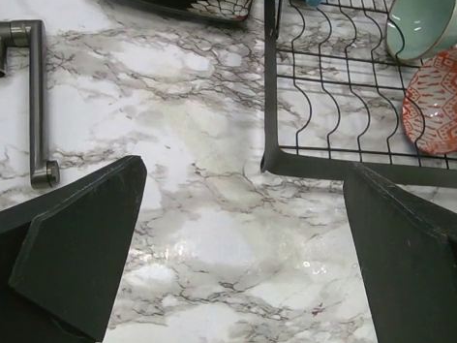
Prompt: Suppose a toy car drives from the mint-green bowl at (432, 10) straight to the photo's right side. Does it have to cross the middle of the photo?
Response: no

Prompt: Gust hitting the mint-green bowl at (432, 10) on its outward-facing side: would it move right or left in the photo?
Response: left

